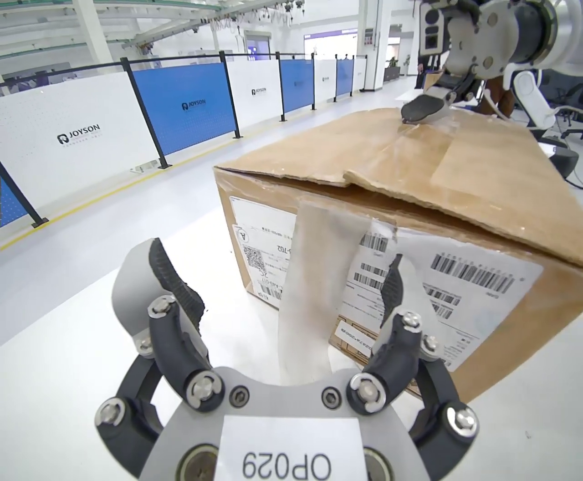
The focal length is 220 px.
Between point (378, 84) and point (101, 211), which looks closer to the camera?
point (101, 211)

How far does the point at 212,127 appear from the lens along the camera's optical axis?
10.387ft

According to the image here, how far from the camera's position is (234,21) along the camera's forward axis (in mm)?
6089

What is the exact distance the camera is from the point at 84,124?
1983 mm

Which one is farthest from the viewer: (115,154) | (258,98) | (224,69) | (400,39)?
(400,39)

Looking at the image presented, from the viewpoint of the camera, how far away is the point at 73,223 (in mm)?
1814

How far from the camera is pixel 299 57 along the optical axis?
6.124 m

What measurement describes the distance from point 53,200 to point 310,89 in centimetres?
502.1

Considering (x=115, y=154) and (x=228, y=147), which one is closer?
(x=115, y=154)

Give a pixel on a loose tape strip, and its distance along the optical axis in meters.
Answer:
(319, 291), 0.164 meters

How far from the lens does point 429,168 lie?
0.138 metres

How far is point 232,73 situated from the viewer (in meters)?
3.098

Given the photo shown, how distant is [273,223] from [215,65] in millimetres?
3733

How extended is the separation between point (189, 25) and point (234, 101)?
595.4 cm

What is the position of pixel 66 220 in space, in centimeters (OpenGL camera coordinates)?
(-197.9, 23.7, -187.8)

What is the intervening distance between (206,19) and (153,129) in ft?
21.958

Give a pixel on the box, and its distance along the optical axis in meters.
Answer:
(455,181), 0.121 meters

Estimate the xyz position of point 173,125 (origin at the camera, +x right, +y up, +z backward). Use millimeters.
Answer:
(-1400, 1540, -2721)

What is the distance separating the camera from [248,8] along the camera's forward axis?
19.710ft
